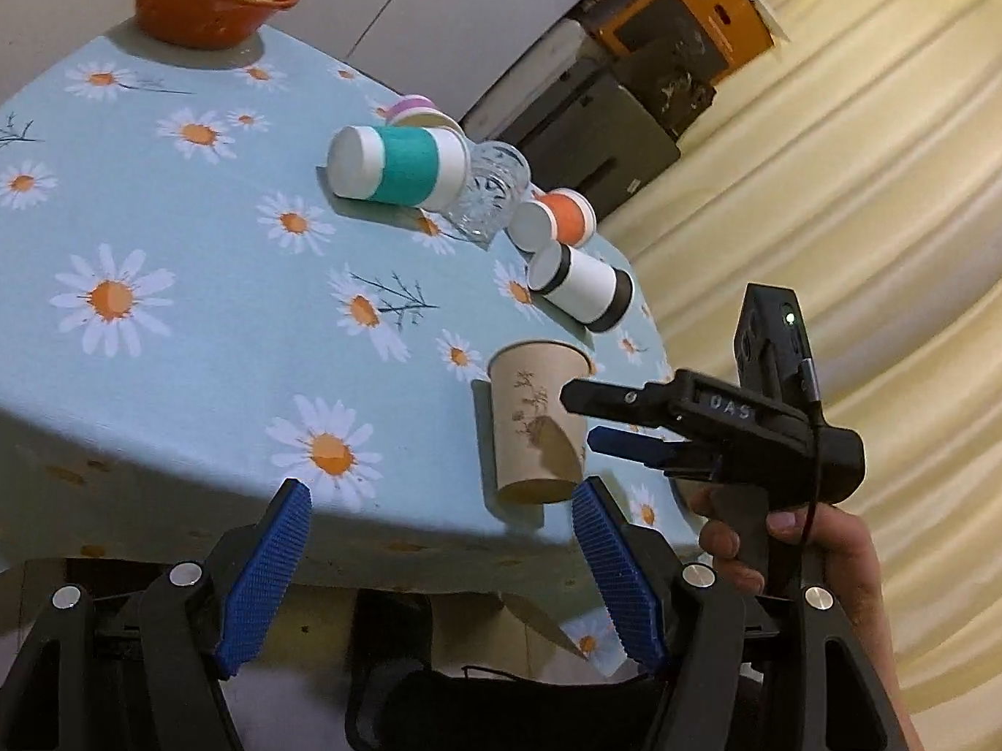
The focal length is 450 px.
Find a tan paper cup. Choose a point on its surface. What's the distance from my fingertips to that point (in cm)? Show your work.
Where the fingertips would meet: pixel (443, 488), depth ≈ 13.1 cm
Tan paper cup: pixel (538, 437), depth ≈ 24.4 cm
Ahead = object depth - fingertip depth = 24.4 - 13.1 = 11.3 cm
Right of the fingertips ≈ 5.2 cm
Down from the fingertips ≈ 0.2 cm
Total distance = √(ahead² + right² + down²) = √(11.3² + 5.2² + 0.2²) = 12.4 cm
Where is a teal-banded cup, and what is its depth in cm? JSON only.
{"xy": [376, 163], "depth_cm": 28.4}
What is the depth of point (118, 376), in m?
0.158
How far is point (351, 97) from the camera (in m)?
0.410
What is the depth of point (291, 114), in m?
0.329
